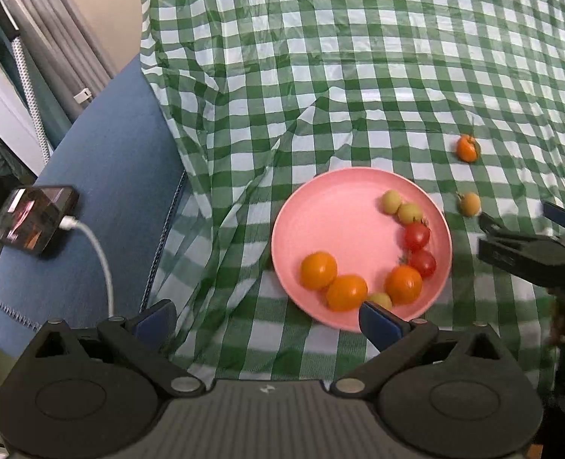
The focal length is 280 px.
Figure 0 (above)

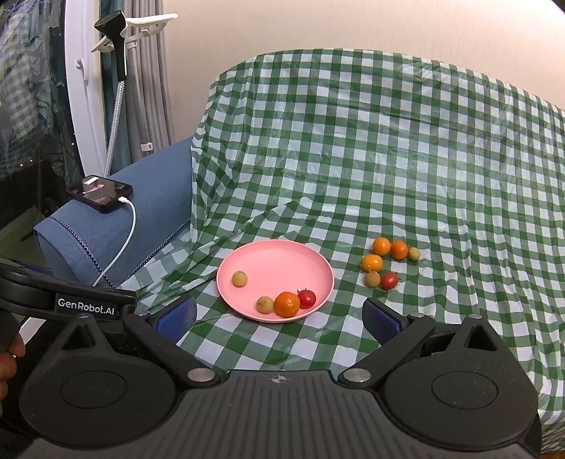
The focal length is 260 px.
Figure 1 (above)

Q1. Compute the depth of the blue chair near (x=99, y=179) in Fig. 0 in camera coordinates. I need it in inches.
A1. Its depth is about 9.7 in.

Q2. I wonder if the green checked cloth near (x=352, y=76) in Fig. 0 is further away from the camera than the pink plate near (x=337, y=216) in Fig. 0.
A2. yes

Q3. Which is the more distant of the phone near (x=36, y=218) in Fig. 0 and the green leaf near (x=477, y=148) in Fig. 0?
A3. Farther: the green leaf

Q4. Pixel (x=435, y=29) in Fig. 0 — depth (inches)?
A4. 14.8 in from the camera.

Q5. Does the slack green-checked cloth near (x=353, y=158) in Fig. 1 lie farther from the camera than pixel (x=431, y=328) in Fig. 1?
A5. yes

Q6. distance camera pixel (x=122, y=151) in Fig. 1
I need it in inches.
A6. Maybe 32.5 in.

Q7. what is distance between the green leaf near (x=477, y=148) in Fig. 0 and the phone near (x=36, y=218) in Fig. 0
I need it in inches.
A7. Best guess: 21.3 in.

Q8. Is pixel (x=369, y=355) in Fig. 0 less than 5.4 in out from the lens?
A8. no

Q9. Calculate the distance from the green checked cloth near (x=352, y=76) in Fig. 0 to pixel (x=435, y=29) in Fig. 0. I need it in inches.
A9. About 8.4 in apart.

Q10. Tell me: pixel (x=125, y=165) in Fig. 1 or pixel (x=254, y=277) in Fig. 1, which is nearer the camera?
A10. Pixel (x=254, y=277) in Fig. 1 is in front.

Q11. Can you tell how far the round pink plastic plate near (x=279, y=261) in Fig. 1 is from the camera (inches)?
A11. Maybe 19.4 in.

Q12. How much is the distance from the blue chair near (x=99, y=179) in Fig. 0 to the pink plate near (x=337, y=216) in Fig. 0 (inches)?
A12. Around 10.5 in.

